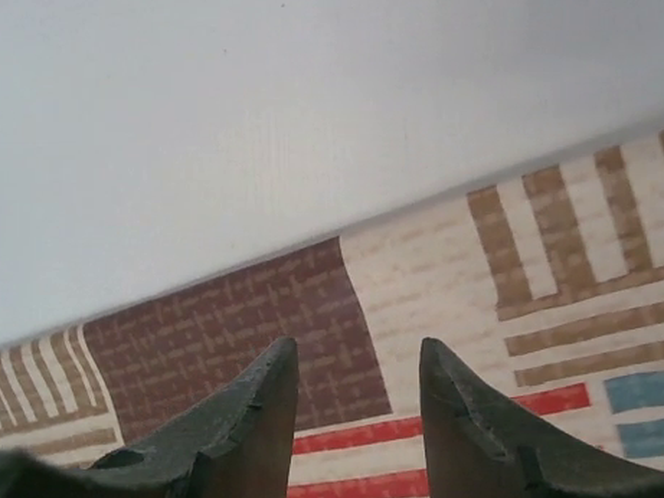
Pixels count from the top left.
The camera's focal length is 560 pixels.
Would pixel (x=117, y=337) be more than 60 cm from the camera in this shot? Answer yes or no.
no
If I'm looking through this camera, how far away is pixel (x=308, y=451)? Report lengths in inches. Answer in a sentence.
The camera is separated from pixel (x=308, y=451) by 10.7 in.
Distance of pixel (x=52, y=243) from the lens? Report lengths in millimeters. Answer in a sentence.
In this image, the depth of pixel (x=52, y=243) is roughly 359 mm.
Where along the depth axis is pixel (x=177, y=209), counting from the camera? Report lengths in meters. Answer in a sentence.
Pixel (x=177, y=209) appears at a camera distance of 0.304 m.
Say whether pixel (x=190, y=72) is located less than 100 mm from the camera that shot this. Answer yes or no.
no
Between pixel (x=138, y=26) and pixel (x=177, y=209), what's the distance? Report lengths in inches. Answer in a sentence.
The Euclidean distance from pixel (x=138, y=26) to pixel (x=177, y=209) measures 3.9 in.
